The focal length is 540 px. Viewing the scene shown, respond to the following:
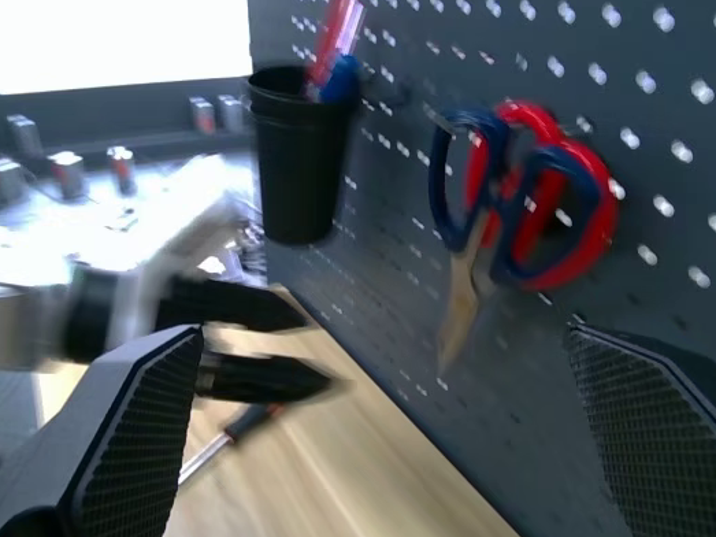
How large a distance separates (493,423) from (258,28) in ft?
1.407

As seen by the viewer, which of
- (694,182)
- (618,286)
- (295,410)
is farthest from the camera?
(295,410)

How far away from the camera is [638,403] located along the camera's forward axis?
0.085 metres

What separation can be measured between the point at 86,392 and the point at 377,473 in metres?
0.384

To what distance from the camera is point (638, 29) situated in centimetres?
22.2

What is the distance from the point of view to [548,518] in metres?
0.352

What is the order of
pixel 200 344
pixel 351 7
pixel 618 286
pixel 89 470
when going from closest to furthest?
pixel 89 470 → pixel 200 344 → pixel 618 286 → pixel 351 7

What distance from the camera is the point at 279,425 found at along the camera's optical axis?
0.467 metres

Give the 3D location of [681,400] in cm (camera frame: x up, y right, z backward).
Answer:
(-1.8, 4.4, -7.5)

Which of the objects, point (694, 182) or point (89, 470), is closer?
point (89, 470)

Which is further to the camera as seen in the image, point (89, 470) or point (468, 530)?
point (468, 530)

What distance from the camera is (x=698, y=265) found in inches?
8.74

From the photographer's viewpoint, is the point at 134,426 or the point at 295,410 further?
the point at 295,410

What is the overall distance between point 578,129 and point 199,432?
1.225 ft

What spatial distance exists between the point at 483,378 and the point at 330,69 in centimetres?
22.8

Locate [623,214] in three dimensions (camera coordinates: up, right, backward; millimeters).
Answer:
(24, 117, -245)

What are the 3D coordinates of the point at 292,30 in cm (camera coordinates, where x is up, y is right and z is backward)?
(20.8, -5.8, -47.8)

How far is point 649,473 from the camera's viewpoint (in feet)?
0.267

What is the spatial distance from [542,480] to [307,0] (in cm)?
39.7

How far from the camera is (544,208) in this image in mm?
249

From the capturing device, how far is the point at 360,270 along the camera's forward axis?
1.609ft

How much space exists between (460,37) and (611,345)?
0.822 feet

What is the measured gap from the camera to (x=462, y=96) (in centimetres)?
31.4
